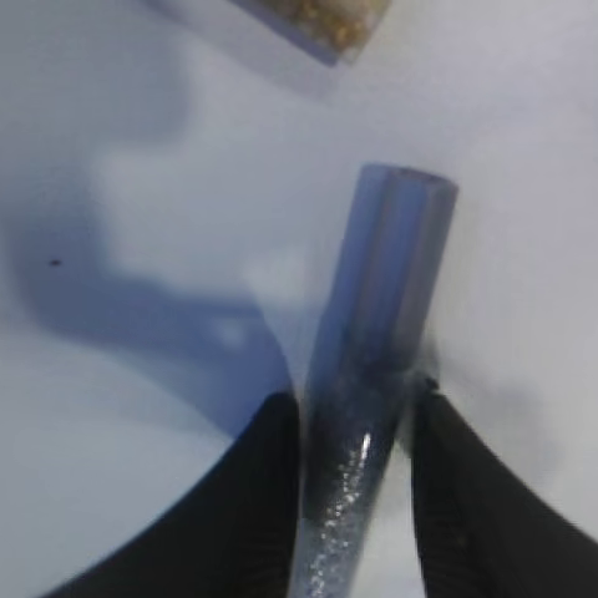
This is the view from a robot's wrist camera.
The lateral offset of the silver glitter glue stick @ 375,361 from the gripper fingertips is 0.3 cm right.
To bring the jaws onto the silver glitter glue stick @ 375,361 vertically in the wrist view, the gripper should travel 2.3 cm up.
